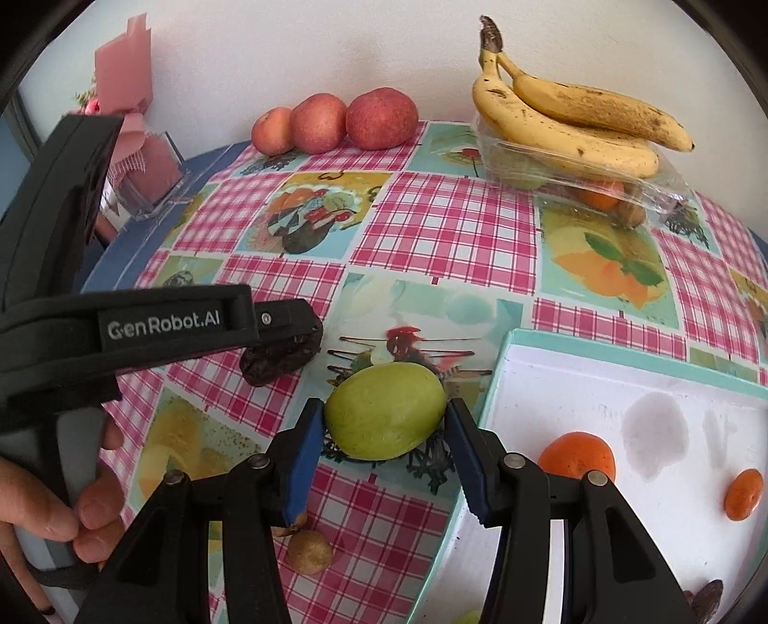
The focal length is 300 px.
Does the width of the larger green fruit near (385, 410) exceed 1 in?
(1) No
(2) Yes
(2) Yes
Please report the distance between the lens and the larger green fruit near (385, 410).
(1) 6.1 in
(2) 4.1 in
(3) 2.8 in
(2) 4.1 in
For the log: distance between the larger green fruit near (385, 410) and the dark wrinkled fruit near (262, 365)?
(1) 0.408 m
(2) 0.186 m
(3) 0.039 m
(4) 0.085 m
(4) 0.085 m
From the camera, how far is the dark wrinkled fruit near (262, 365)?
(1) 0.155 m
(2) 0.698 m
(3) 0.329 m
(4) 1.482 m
(1) 0.155 m
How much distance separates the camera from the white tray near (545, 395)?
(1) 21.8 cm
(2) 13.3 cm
(2) 13.3 cm
